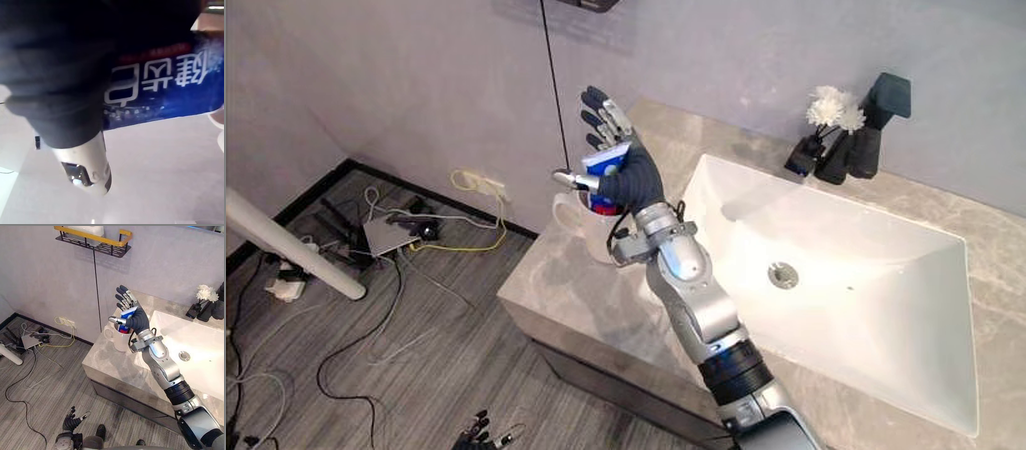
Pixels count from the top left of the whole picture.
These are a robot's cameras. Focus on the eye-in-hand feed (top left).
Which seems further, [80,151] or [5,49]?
[80,151]

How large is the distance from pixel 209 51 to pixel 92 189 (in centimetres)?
10.1

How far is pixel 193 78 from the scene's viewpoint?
78 mm

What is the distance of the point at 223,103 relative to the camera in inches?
3.40

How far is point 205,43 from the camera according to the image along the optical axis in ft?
0.232

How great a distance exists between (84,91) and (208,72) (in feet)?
0.225

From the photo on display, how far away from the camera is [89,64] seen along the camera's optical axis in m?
0.055

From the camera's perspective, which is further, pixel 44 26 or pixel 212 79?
pixel 212 79

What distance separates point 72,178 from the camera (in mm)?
81

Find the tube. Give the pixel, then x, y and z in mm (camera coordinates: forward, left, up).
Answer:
(170, 93), at (81, -34, 11)

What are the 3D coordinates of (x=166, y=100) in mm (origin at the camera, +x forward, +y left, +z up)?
(83, -32, 7)

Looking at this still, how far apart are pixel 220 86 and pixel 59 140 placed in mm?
96

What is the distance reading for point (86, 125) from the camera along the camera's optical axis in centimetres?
6.7

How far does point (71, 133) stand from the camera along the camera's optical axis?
0.219ft

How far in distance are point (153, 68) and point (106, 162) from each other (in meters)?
0.064

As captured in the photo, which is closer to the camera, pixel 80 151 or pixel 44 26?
pixel 44 26

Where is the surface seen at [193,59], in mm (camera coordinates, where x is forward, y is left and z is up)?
(73, -42, 28)

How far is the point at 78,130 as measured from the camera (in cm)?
6.7
